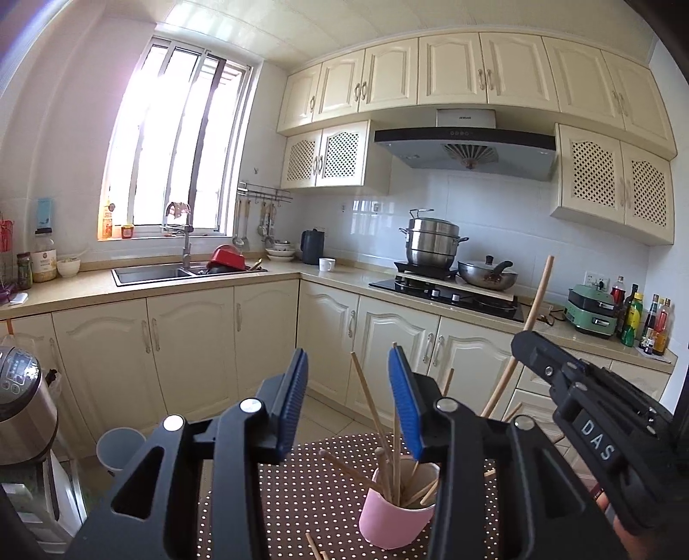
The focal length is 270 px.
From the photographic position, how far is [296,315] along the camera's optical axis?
1.53 m

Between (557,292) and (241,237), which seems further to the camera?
(241,237)

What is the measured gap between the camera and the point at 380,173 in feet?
5.25

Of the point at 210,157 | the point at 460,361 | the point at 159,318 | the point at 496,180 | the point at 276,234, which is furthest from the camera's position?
the point at 276,234

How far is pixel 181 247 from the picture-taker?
1371 millimetres

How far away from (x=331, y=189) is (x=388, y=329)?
110.4 centimetres

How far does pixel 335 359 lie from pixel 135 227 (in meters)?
1.41

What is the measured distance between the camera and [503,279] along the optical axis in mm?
1033

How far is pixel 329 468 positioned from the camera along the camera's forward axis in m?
0.33

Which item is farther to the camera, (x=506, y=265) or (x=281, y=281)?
(x=281, y=281)

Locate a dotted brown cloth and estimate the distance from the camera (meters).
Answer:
[302,487], 0.291 meters

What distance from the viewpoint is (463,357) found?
3.301 feet

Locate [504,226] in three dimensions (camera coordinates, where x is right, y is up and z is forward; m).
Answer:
(0.922, 0.360, 1.322)

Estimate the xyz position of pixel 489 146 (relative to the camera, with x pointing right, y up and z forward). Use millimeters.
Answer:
(658, 654, 963)

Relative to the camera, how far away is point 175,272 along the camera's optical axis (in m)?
1.15

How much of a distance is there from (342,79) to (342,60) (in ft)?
0.60

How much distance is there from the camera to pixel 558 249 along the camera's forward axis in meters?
1.14

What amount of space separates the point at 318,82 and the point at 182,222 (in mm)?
1313
